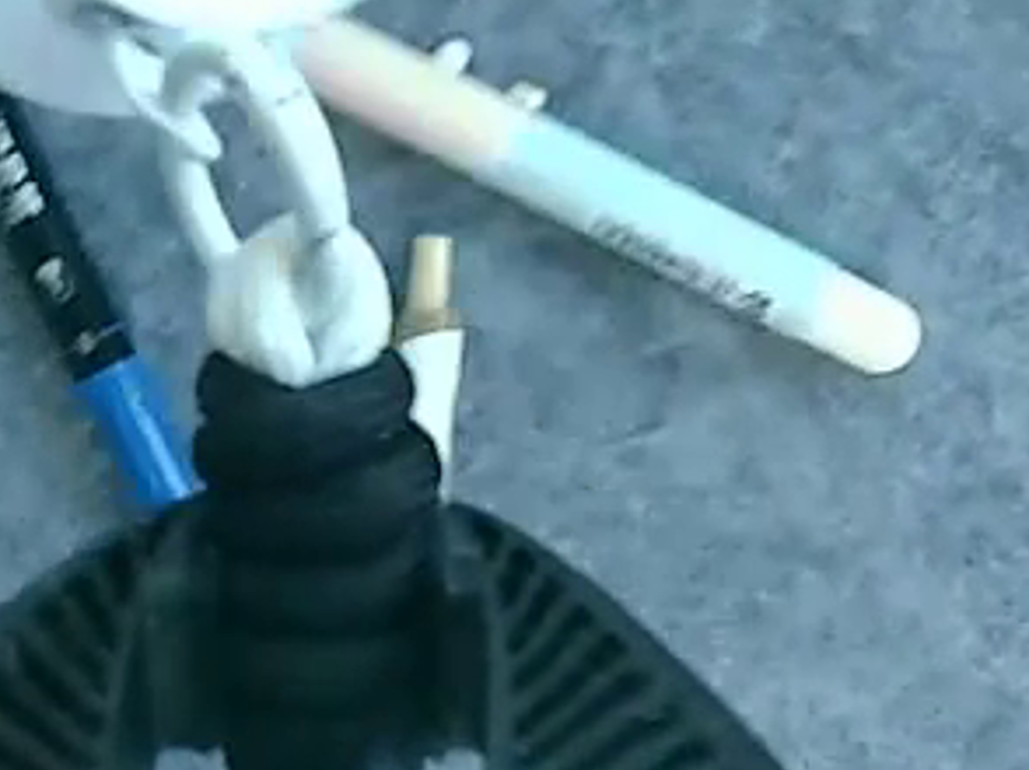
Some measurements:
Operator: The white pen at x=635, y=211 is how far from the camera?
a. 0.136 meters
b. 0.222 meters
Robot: b
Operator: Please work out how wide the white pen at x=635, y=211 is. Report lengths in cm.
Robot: 1.2 centimeters
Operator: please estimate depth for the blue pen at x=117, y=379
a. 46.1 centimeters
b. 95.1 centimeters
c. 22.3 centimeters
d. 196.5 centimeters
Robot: c
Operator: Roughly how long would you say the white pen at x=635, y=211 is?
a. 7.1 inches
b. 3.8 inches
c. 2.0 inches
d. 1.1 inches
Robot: b
